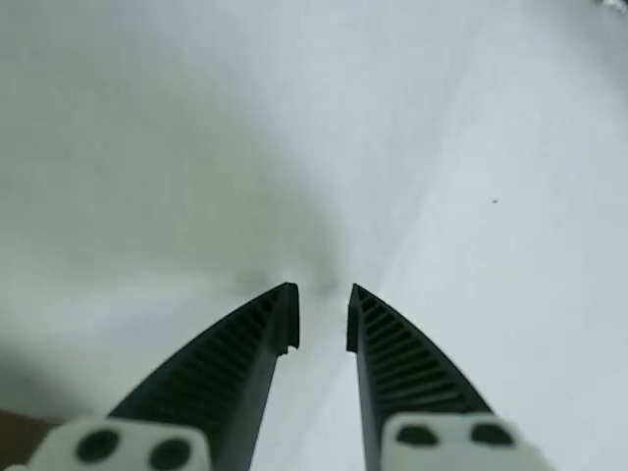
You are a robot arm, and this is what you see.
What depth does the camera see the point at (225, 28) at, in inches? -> Somewhere near 4.7 in.
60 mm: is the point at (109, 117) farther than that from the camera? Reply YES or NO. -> YES
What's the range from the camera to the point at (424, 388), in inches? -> 3.6 in.
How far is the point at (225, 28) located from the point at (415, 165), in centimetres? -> Close to 6.9 cm.
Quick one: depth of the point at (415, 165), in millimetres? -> 141 mm, roughly.
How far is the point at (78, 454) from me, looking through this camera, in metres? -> About 0.071 m.
